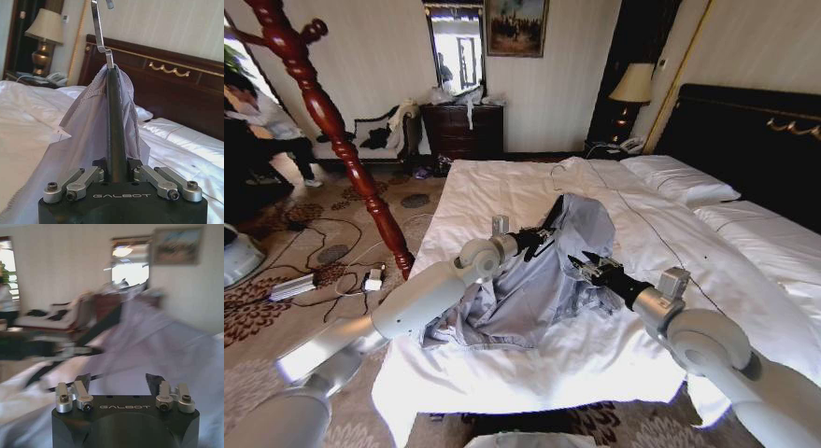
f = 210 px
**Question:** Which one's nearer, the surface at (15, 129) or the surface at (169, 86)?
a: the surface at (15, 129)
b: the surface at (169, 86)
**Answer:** a: the surface at (15, 129)

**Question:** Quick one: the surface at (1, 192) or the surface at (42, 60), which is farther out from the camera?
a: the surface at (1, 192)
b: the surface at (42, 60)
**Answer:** b: the surface at (42, 60)

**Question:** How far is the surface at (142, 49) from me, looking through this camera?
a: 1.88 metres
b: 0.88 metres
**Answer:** a: 1.88 metres

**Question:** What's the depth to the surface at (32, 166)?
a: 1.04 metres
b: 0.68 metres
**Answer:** b: 0.68 metres

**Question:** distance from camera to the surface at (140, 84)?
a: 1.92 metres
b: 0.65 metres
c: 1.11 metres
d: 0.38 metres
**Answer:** a: 1.92 metres

